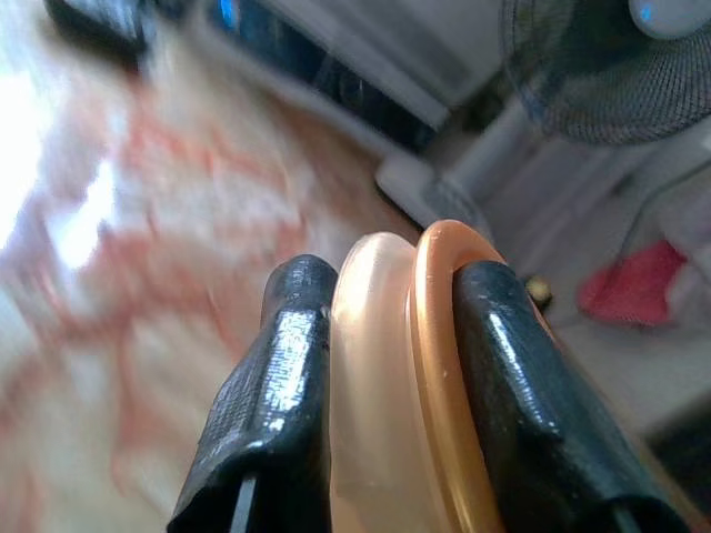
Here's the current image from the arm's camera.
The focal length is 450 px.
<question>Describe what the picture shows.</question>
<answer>A close-up view from a gripper shows its black fingers around a glossy orange and pale peach object, with a blurry marbled surface on the left and a fan and a red item on the right.</answer>
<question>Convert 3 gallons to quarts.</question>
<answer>12 quarts</answer>
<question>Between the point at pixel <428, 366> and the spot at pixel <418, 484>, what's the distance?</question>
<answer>17mm</answer>
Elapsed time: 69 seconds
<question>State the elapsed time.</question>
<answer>69 seconds</answer>
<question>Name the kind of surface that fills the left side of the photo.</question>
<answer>A glossy, marble-patterned surface</answer>
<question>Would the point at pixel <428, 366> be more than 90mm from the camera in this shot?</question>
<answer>no</answer>
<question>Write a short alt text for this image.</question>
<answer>Two black gripper fingers hold a smooth, shiny orange and peach-coloured object beside a glossy marbled surface, with a fan in the background.</answer>
